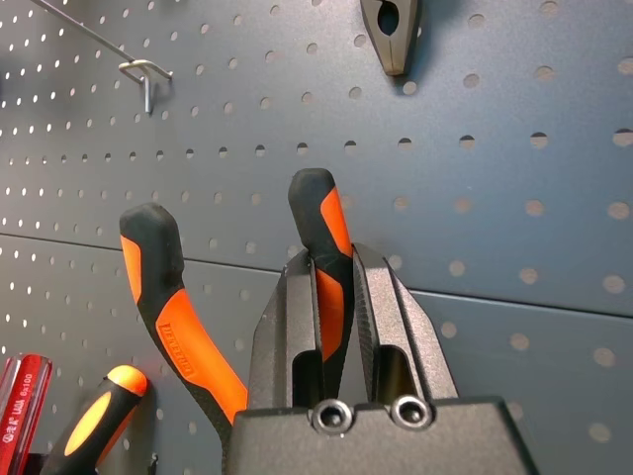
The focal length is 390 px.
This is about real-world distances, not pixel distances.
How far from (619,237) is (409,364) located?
96 millimetres

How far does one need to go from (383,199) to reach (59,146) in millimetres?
240

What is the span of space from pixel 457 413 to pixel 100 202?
0.822 feet

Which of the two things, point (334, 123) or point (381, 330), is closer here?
point (381, 330)

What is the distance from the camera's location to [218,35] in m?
0.211

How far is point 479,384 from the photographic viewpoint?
14.3cm

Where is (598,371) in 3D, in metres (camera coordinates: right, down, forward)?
(0.094, 0.044, 0.126)

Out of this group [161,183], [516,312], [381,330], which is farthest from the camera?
[161,183]

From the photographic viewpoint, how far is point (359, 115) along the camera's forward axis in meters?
0.170

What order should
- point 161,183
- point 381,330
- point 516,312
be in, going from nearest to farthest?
1. point 381,330
2. point 516,312
3. point 161,183

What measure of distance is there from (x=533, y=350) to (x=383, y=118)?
10.6cm

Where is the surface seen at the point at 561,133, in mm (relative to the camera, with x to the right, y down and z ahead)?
(87, -36, 134)

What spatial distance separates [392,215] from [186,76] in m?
0.145

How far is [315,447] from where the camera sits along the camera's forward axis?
0.059 meters

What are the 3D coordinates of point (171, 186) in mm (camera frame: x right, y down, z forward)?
(-79, -29, 220)

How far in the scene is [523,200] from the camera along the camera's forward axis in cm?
13.9

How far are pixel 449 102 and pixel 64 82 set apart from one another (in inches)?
10.50

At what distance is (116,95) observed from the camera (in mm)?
248

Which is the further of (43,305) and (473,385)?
(43,305)

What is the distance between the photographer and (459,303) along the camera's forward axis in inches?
5.75

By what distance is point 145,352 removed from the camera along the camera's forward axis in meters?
0.219

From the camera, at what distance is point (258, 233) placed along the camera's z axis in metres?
0.192

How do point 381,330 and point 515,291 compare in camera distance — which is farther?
point 515,291
